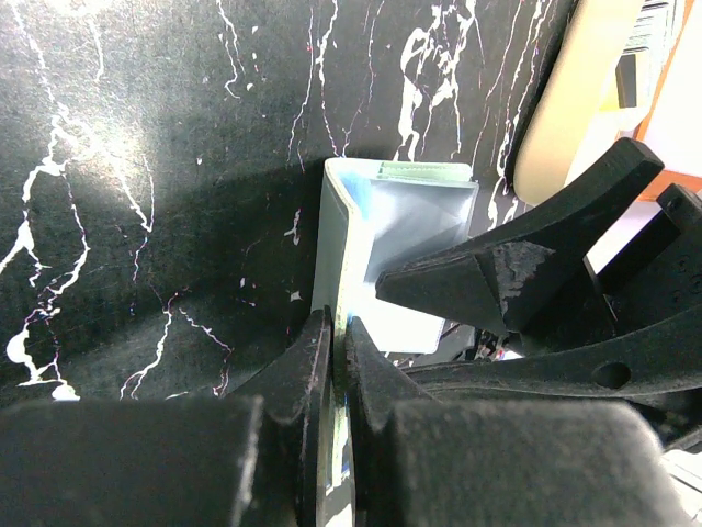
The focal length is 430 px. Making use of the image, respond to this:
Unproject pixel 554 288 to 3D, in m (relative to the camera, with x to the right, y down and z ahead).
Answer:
(0.096, 0.010, 0.195)

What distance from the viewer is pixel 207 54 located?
0.408 ft

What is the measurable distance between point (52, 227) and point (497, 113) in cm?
26.3

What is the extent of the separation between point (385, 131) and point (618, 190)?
0.326ft

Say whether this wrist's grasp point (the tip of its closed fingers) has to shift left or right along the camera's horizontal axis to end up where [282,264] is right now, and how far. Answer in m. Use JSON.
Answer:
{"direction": "left", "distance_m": 0.024}

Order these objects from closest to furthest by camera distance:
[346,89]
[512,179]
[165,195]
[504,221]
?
[165,195], [346,89], [512,179], [504,221]

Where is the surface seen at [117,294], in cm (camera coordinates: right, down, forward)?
(-7.0, 0.9, 13.3)

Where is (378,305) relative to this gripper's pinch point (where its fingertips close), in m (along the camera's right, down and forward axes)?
(0.020, 0.001, 0.068)

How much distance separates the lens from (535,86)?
31.1 centimetres

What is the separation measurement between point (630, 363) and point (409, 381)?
74 mm

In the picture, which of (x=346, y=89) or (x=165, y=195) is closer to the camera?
(x=165, y=195)

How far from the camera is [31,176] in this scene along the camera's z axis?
4.08 inches

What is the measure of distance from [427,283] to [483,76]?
136mm

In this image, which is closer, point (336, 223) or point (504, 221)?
point (336, 223)

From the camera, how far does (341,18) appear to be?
0.16 meters

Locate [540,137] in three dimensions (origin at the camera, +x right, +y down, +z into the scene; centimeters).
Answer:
(14.5, -9.5, 31.5)

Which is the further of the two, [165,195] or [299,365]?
[165,195]

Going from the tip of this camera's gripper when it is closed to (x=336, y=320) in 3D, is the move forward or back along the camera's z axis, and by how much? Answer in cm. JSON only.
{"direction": "back", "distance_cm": 1.8}

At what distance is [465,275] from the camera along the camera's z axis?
19.3 centimetres

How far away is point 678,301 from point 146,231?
172mm

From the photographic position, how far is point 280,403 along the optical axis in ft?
0.24

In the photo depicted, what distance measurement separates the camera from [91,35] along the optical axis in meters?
0.10

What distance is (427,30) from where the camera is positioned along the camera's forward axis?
195mm

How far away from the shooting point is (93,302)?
128mm

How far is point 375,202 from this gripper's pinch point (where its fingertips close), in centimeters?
6.1

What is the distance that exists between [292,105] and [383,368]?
0.10m

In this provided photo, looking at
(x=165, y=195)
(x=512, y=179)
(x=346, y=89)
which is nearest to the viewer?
(x=165, y=195)
